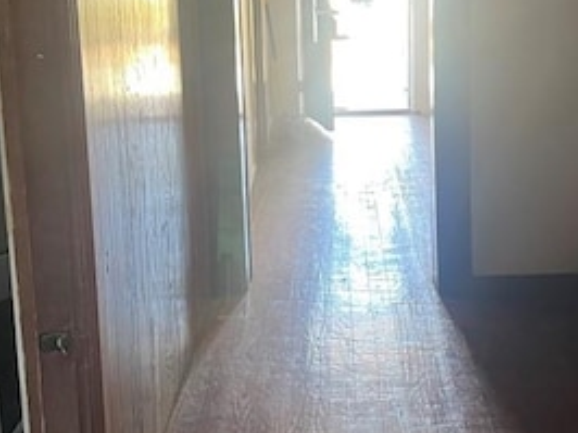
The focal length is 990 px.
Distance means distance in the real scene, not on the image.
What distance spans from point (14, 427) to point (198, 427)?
709 mm

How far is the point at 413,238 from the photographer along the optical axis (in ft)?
16.1

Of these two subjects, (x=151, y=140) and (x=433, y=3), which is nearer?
(x=151, y=140)

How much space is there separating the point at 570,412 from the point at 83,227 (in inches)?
68.8

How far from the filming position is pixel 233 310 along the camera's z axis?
4074 millimetres

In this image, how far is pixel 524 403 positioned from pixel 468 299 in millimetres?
945

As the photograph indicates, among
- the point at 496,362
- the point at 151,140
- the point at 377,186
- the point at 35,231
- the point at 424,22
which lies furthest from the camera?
the point at 424,22

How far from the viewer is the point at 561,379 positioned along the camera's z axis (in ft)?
11.0

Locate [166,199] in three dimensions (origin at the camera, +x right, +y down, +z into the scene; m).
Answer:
(-0.39, -0.06, 3.15)

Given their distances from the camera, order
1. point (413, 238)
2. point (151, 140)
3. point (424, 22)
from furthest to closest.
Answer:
1. point (424, 22)
2. point (413, 238)
3. point (151, 140)

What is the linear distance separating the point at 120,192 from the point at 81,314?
0.42 meters

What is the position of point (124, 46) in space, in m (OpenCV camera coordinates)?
(-0.42, -0.44, 2.55)

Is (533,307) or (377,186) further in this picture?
(377,186)

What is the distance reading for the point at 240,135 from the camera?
4119 mm

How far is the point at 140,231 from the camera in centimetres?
271

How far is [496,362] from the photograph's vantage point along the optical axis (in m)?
3.52

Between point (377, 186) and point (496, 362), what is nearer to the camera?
point (496, 362)

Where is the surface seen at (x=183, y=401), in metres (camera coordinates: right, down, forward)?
(-0.34, 0.59, 3.30)

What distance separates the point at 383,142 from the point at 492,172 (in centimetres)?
317

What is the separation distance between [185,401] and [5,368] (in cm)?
80

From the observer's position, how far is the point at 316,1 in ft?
24.9

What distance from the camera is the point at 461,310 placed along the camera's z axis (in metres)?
4.00

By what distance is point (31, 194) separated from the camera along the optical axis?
2083 millimetres
